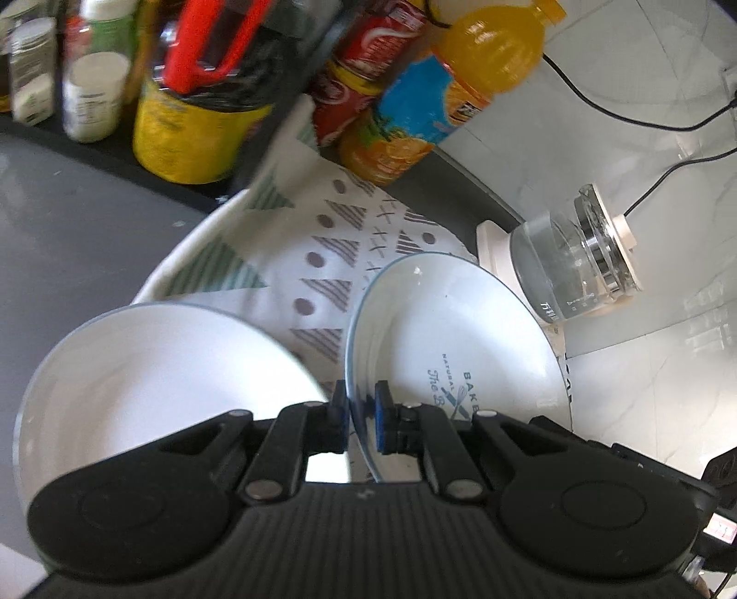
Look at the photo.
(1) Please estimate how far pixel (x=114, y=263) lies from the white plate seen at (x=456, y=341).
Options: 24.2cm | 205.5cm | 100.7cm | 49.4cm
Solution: 24.2cm
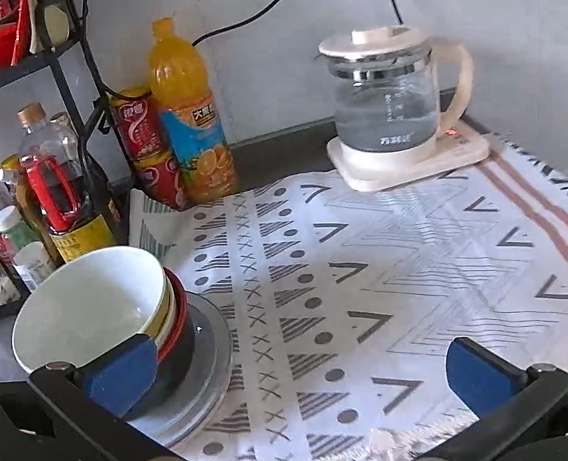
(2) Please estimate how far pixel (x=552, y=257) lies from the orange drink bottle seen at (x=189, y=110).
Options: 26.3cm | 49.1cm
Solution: 49.1cm
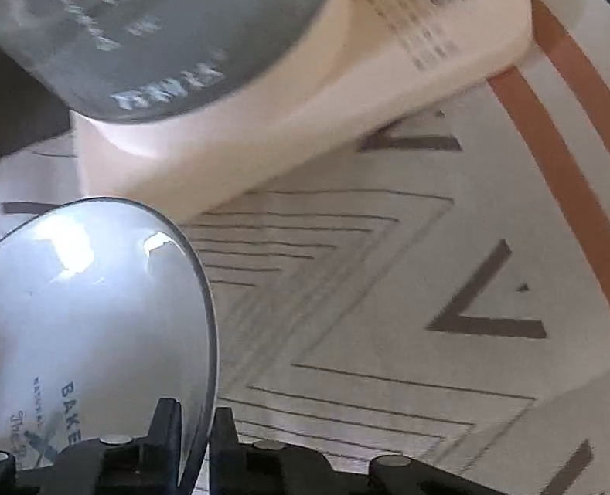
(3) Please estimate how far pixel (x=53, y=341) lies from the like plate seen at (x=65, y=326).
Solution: 0.7cm.
